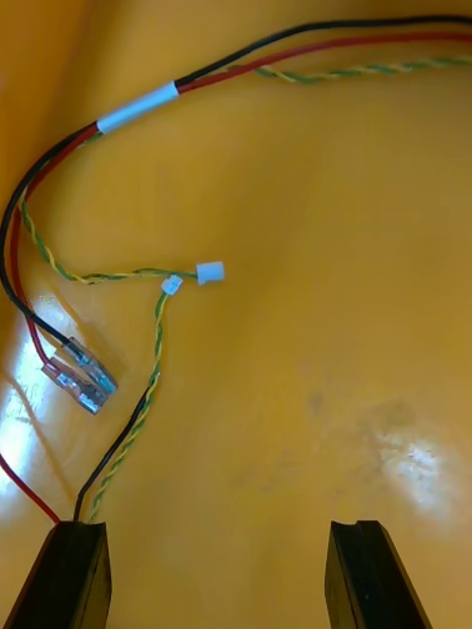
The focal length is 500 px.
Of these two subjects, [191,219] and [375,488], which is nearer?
[191,219]

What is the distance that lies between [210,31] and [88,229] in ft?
0.212

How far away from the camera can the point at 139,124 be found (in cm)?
13.6

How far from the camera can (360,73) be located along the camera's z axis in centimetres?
13.7

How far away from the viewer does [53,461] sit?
0.166 m

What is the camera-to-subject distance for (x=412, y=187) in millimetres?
149

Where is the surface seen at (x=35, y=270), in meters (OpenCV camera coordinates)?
(-0.060, -0.013, 0.146)

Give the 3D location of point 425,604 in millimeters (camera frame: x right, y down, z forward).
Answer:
(76, 116, 202)

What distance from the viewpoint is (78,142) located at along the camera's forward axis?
0.134 m

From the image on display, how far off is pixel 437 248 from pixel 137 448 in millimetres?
118

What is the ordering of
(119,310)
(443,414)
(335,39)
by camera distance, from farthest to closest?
(443,414), (119,310), (335,39)

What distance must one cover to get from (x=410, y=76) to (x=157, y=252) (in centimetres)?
8.8

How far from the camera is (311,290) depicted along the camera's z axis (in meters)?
0.156

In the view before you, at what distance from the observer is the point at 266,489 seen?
0.178 meters

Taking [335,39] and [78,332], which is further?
[78,332]

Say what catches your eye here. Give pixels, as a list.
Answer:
- cable (137, 110)

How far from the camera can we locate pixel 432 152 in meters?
0.146

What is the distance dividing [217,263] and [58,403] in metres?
0.070
